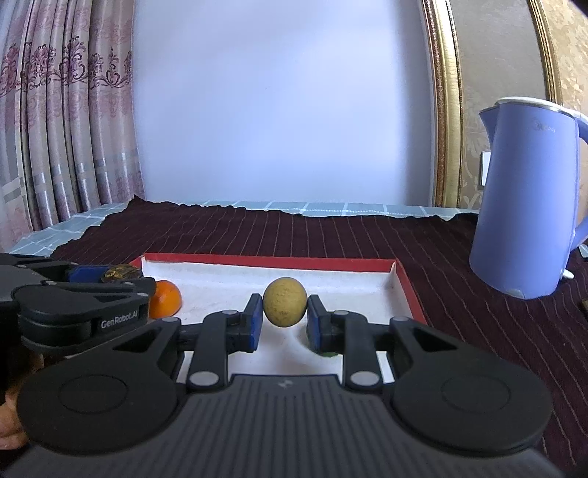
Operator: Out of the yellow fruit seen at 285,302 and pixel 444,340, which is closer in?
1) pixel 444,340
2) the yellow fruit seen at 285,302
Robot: 1)
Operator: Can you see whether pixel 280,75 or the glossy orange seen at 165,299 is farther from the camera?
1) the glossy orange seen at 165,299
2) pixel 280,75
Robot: 2)
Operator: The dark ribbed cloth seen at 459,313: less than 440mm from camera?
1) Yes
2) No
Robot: 1)
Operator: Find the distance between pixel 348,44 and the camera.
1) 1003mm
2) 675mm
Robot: 2)
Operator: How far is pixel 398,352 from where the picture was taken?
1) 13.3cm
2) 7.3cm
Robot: 2)
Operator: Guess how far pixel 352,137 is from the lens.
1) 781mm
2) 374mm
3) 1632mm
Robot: 1)
